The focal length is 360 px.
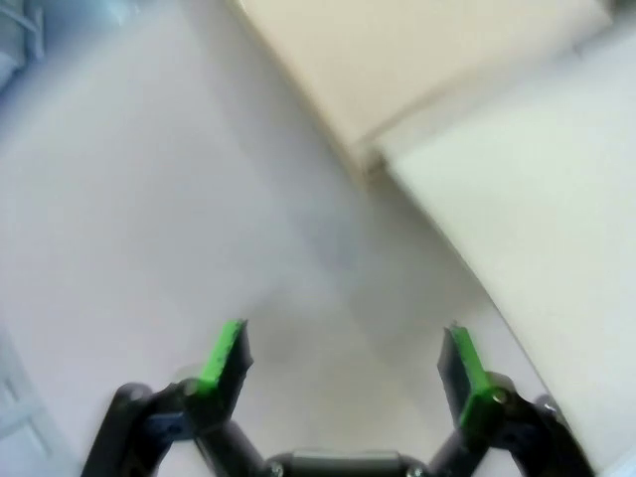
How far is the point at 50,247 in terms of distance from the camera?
0.825ft

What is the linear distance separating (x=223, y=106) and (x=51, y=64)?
21.1cm

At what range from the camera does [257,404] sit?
0.235 meters

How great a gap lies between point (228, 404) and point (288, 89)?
0.637ft

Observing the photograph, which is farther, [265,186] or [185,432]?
[265,186]

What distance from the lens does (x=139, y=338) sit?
0.243 metres

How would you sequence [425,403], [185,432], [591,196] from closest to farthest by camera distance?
[185,432] < [591,196] < [425,403]

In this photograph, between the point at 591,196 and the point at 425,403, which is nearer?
the point at 591,196

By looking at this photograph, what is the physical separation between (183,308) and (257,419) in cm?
9.6

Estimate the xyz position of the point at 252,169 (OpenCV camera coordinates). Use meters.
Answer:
(-0.042, -0.048, 0.227)

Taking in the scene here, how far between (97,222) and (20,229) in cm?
11.0

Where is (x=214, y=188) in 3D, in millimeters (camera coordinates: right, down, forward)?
(-69, -37, 231)

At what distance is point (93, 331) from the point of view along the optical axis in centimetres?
24.9

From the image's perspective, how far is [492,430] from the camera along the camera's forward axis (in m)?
0.084

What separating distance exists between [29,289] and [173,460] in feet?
0.667

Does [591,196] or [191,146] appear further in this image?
[191,146]

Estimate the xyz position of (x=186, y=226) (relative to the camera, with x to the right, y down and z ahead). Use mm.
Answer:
(-90, -12, 234)

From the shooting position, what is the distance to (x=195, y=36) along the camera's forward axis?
23.1 cm

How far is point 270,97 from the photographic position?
0.738ft

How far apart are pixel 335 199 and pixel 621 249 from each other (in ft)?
0.658

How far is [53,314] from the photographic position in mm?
254

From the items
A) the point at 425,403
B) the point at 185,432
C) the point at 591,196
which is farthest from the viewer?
the point at 425,403

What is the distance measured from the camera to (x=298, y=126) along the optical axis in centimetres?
22.3
